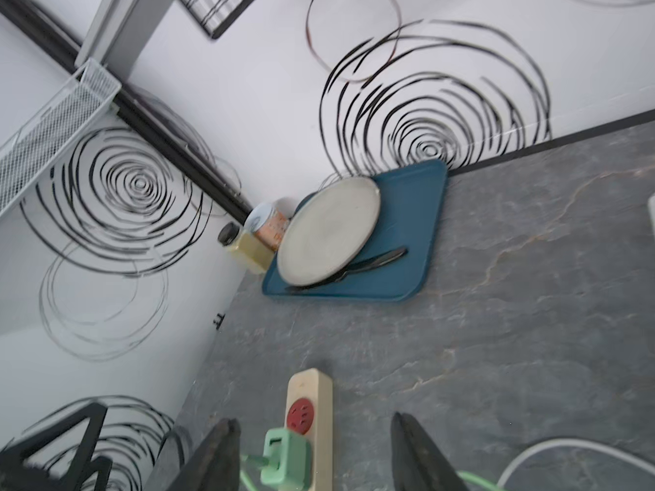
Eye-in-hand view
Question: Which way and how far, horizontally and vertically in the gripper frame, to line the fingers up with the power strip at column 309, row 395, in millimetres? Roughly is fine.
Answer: left: 9 millimetres, then down: 210 millimetres

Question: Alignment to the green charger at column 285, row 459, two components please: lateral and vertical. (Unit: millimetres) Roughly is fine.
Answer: left: 28 millimetres, then down: 186 millimetres

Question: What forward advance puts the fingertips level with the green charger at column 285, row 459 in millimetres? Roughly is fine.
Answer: about 111 millimetres

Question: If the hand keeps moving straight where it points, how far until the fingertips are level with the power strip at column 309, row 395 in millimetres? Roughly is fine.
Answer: about 192 millimetres

